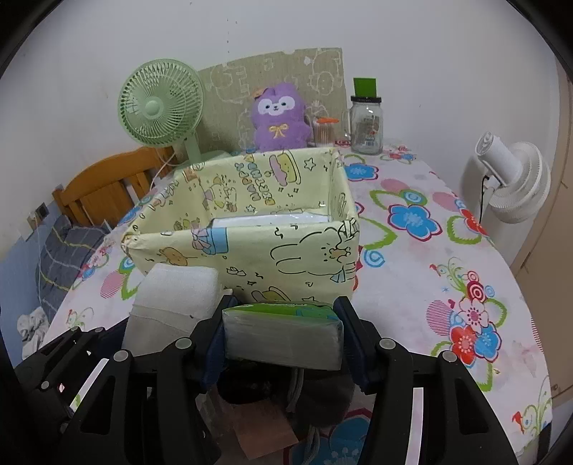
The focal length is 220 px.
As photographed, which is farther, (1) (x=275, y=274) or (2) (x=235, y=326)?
(1) (x=275, y=274)

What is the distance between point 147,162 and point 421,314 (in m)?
0.832

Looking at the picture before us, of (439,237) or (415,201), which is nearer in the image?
(439,237)

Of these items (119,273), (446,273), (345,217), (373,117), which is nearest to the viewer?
(345,217)

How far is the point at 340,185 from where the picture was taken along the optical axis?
170mm

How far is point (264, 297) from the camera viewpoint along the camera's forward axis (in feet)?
0.588

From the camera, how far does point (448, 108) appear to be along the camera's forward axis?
0.434 metres

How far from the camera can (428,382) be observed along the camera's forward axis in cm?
5.7

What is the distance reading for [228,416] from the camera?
4.78 inches

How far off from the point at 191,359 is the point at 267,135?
0.495 meters

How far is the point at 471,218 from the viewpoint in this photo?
9.93 inches

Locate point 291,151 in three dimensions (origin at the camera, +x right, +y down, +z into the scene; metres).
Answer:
(0.008, -0.109, 0.240)

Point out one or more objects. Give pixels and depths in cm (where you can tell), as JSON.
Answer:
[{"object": "foam roll", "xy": [176, 304], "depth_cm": 11.6}, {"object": "swab pot", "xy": [324, 132], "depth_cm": 49.5}, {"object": "green-topped tissue pack", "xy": [283, 333], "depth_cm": 8.7}, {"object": "white fan", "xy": [516, 179]}]

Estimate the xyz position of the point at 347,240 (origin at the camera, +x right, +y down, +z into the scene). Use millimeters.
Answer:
(38, -3, 130)

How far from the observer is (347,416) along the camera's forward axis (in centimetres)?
12.0

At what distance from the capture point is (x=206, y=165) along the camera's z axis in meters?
0.260

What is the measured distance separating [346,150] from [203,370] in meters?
0.549

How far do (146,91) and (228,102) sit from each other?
0.877ft
